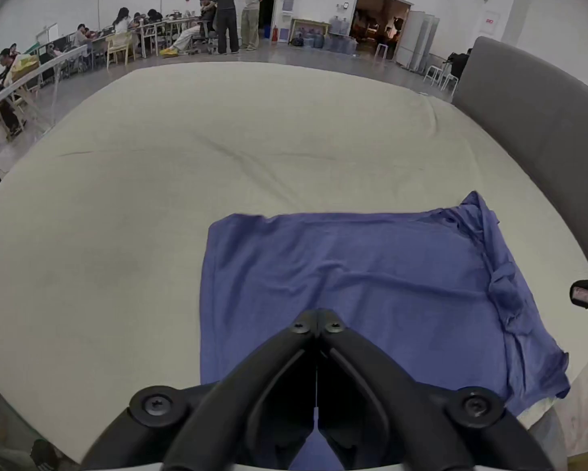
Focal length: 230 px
What's the range from the camera to the spot at pixel x=424, y=275, in centimeters?

approximately 29.7 cm

What's the range from the camera to the blue long-sleeved shirt located at x=345, y=267, in centimeters?

approximately 30.0 cm

What's the range from the camera to the spot at pixel x=163, y=58, in centimeters?

approximately 299.6 cm

What's the range from the camera to the spot at pixel x=200, y=291, in centimeters?

approximately 26.3 cm

